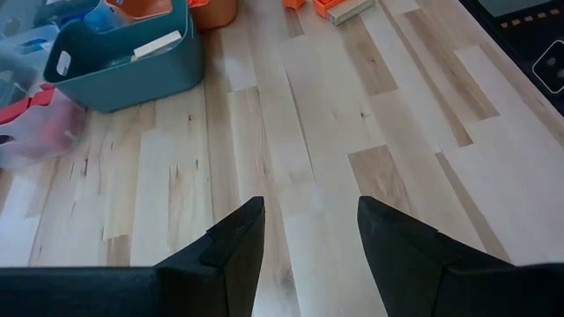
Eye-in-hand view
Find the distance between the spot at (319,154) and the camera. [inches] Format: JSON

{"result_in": 13.3}

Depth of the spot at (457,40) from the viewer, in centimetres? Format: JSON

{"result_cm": 38.8}

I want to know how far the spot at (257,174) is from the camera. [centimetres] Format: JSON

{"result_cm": 34.0}

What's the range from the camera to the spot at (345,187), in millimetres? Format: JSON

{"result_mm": 312}

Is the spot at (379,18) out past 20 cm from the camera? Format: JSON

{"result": true}

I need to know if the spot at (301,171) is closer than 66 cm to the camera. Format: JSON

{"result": true}

